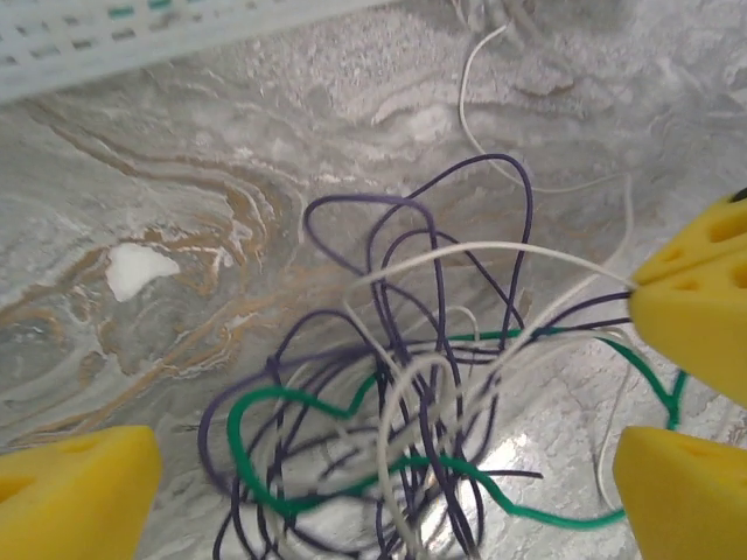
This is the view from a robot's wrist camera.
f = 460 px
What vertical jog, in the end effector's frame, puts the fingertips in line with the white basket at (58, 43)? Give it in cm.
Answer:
up: 7.7 cm
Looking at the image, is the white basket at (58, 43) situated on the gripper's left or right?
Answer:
left
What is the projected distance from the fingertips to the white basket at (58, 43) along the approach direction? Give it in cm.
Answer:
roughly 6.9 cm
